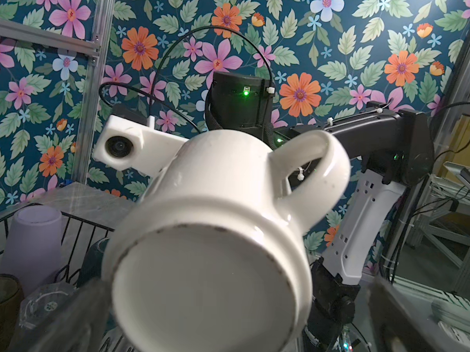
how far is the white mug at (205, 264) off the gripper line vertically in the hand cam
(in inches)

0.3 inches up

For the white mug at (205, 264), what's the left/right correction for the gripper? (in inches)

0.4 inches left

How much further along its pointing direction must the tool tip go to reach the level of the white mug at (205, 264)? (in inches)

approx. 0.2 inches

